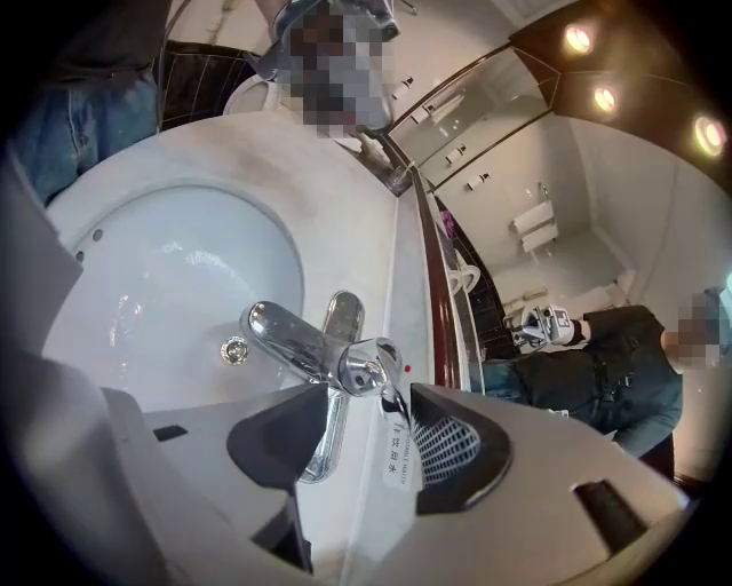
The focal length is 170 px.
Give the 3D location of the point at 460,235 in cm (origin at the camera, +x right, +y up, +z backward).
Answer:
(79.6, 50.9, -134.2)

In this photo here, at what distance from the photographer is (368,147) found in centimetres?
69.7

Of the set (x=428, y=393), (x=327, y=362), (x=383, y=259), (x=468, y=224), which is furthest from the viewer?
(x=468, y=224)

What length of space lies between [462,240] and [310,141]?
1386mm

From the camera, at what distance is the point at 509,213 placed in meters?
1.060

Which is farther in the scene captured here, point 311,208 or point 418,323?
point 311,208

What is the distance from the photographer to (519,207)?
99.4cm

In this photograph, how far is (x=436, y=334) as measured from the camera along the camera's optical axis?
0.223 metres

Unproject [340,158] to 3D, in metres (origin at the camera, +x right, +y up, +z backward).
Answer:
(-0.098, 0.486, -0.522)

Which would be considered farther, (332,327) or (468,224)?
(468,224)

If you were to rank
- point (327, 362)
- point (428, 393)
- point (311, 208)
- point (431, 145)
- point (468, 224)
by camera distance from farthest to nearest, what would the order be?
point (468, 224) → point (431, 145) → point (311, 208) → point (327, 362) → point (428, 393)

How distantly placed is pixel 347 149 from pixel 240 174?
0.576m

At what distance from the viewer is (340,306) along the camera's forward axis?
0.266 metres

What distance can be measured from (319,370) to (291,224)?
241 mm

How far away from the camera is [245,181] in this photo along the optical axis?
0.233 meters

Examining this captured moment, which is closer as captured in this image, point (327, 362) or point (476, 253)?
point (327, 362)

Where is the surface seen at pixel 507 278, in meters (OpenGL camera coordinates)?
(1.384, 0.157, -1.442)

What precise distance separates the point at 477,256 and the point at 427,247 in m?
1.452

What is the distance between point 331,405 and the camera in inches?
7.59

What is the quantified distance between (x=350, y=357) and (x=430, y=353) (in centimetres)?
12.2

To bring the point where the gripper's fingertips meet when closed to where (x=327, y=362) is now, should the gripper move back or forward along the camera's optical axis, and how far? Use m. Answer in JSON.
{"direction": "forward", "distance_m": 0.040}

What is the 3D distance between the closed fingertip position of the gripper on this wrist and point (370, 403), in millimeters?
168

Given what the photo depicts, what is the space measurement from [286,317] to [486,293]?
1938 millimetres

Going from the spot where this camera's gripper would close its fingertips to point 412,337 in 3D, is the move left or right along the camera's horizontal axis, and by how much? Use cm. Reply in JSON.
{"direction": "right", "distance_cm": 7.8}

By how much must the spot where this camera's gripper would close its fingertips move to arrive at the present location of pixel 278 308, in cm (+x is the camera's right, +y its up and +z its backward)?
(-5.7, 4.3, -1.0)

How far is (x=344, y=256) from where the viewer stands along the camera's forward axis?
32.7 centimetres

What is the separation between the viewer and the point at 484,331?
1458mm
